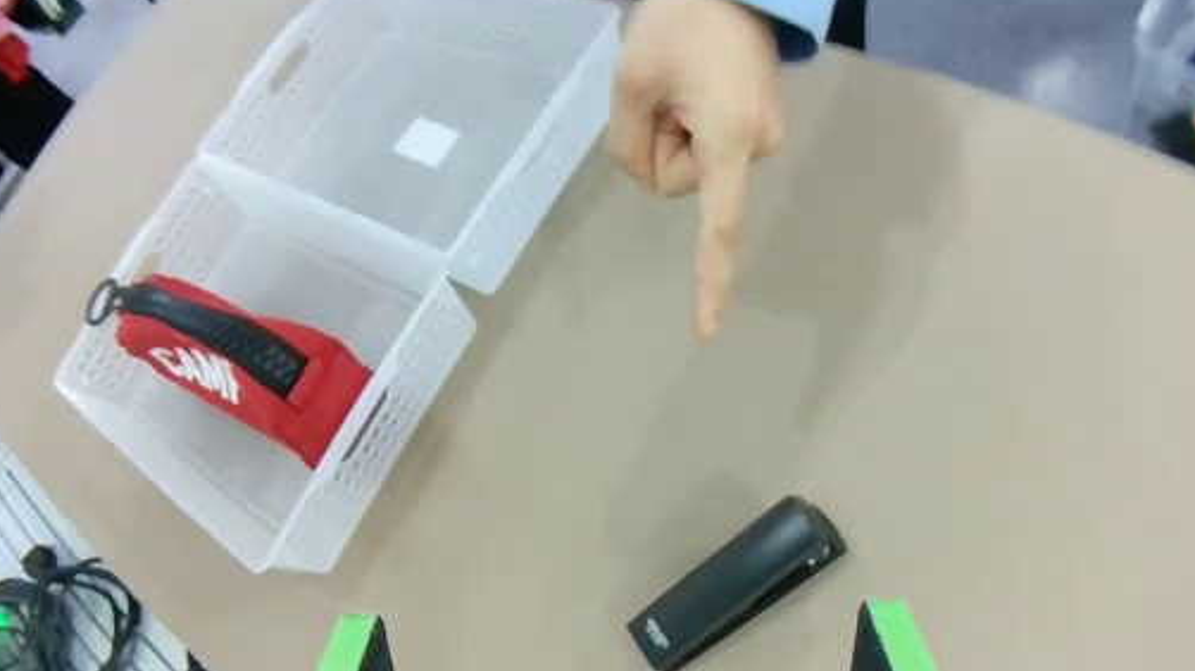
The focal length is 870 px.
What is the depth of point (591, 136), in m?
0.59
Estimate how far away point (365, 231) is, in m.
0.54
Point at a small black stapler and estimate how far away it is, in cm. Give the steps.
Position in the image: (791, 543)
Endpoints: (641, 647), (824, 518)
Size in pixels = sqrt((824 - 641)^2 + (647 - 518)^2) = 224 px
Actual size: about 11.3 cm
Distance from the camera = focal length * actual size / size in pixels = 870 * 11.3 / 224 = 43.9 cm
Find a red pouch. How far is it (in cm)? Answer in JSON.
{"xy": [289, 379], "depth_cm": 49.2}
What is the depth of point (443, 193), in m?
0.62
